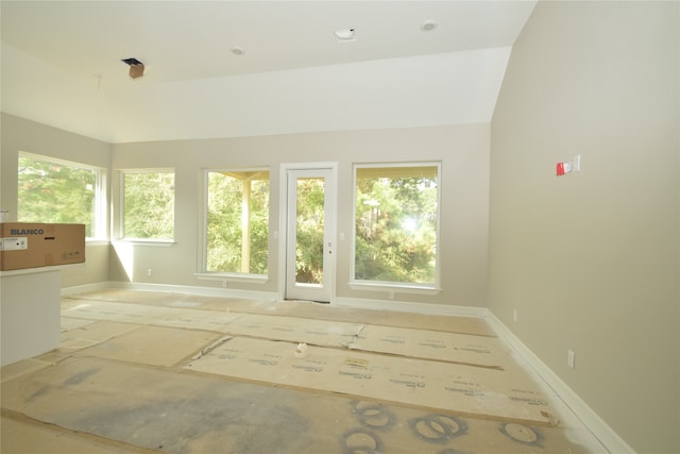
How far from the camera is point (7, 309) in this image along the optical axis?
7.65ft

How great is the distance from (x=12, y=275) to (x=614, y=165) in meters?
4.44

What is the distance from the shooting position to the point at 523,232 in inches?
109

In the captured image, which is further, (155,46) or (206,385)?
(155,46)

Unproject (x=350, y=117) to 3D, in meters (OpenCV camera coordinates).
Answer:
(0.15, -1.63, 4.19)

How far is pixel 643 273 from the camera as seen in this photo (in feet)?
4.62

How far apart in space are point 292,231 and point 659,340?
4.09 meters

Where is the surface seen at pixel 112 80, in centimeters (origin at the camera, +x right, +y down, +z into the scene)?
(-333, -214, 411)

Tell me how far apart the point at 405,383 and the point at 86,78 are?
18.7ft

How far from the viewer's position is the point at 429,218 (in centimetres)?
426

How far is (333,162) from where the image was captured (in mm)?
4430

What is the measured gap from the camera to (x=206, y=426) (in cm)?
170

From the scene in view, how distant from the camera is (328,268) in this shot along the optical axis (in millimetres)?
4543

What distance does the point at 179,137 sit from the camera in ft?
16.2

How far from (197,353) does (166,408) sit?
2.73 feet

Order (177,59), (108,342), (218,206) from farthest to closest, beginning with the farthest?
(218,206)
(177,59)
(108,342)

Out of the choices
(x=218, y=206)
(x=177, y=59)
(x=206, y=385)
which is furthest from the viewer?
(x=218, y=206)

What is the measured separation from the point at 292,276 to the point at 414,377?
2.80m

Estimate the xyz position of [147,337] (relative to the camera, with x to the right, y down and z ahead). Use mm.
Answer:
(-2069, 1185, 3012)

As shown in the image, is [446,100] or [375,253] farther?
[375,253]

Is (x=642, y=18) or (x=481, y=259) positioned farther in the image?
(x=481, y=259)

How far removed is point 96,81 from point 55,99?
1.94ft

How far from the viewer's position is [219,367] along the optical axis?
95.5 inches
